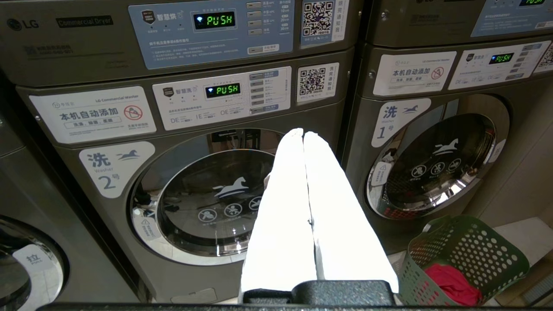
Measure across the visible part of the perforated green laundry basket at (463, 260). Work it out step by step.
Physical size: about 43.3 cm
Opposite edges: (404, 260), (527, 260)
Size in pixels = 527 - 404 = 123 px
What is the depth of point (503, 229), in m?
1.461
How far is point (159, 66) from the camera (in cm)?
50.9
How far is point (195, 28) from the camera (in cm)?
48.7
